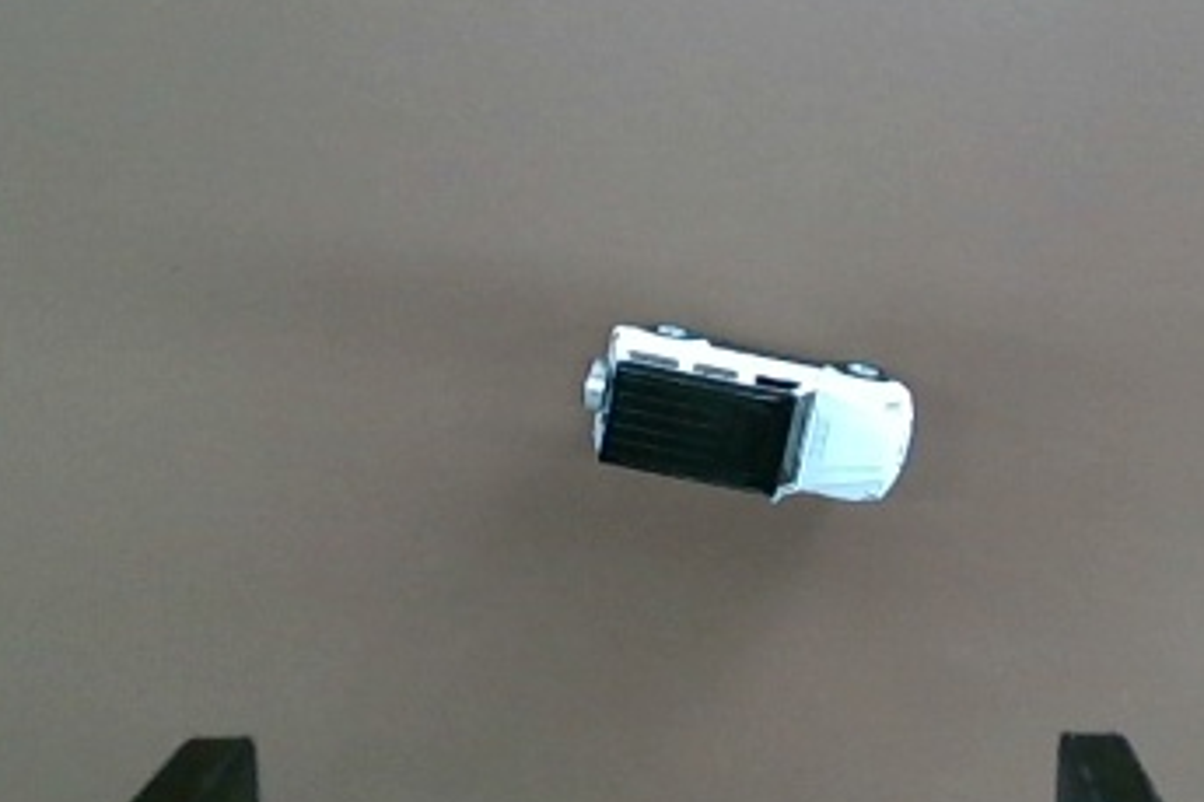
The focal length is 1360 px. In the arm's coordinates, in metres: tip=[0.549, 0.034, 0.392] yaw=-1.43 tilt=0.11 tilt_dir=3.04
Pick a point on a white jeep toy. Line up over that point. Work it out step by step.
White jeep toy: pixel (743, 415)
Where the gripper would land: (746, 214)
Gap right in the image ~ -0.001 m
Gap up in the image ~ -0.069 m
Image right, in the arm's axes = (cos(yaw), sin(yaw)) = (cos(-1.43), sin(-1.43)) = (0.140, -0.990)
Image up, in the arm's axes = (-sin(yaw), cos(yaw)) = (0.990, 0.140)
Move = gap right * image right + gap up * image up = -0.001 * (0.140, -0.990) + (-0.069) * (0.990, 0.140) = (-0.068, -0.009) m
Goal = tip + move = (0.549, 0.034) + (-0.068, -0.009) = (0.481, 0.025) m
Distance to move = sqrt((-0.068)**2 + (-0.009)**2) = 0.069 m
Already lined up (within 0.02 m)? 0.069 >= 0.02, so no
